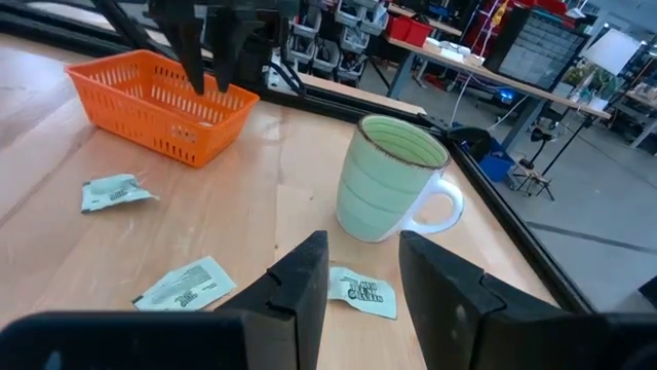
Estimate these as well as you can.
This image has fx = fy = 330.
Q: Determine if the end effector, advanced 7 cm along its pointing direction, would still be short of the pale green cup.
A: Yep.
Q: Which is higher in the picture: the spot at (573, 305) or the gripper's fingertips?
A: The gripper's fingertips.
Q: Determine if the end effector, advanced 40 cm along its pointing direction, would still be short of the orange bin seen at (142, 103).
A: Nope.
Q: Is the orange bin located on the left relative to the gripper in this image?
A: Yep.
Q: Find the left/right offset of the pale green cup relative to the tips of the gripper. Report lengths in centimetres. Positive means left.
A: -4.2
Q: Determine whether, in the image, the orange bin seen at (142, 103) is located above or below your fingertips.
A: Above.
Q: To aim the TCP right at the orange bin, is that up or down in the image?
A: up
